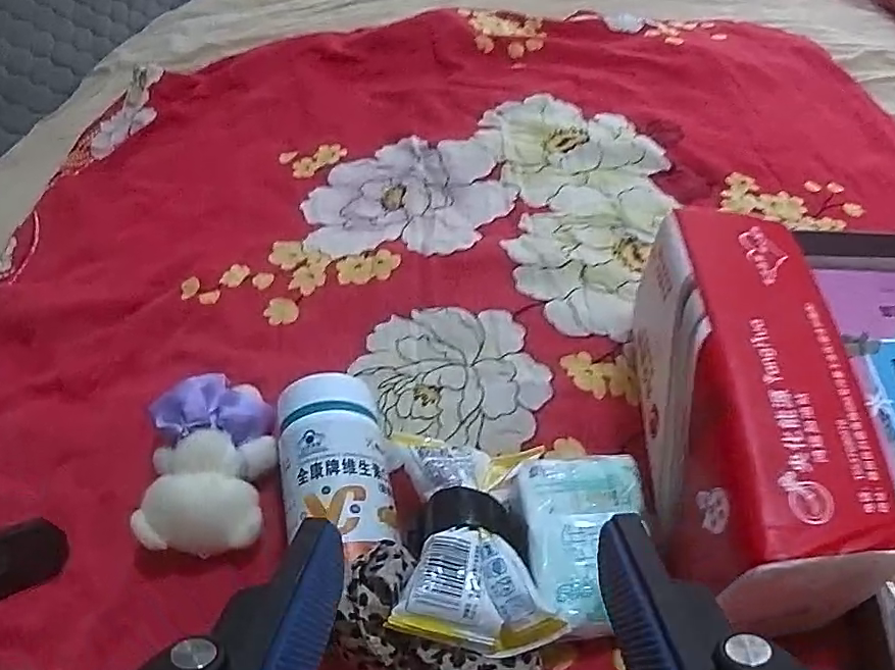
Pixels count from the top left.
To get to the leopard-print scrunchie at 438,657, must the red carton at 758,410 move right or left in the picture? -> Left.
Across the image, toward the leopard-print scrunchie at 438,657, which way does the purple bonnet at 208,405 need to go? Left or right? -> Right.
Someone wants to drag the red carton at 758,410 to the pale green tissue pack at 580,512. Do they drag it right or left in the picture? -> Left.
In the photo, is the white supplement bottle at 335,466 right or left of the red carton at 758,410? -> Left.
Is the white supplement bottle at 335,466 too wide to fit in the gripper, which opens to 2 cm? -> Yes.
